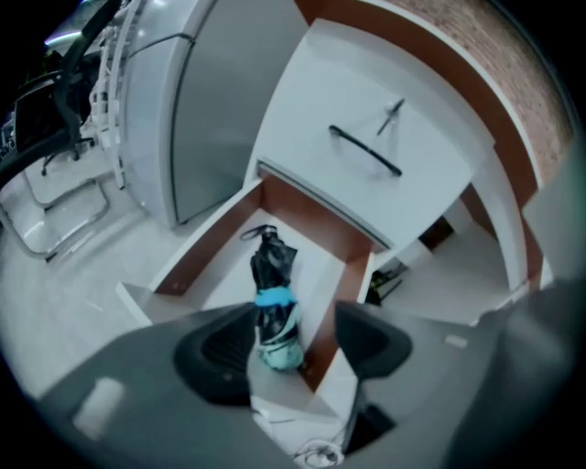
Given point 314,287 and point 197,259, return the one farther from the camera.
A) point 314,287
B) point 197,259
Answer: A
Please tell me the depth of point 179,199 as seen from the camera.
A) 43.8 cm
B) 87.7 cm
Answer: A
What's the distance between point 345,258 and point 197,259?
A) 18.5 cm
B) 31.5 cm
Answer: B
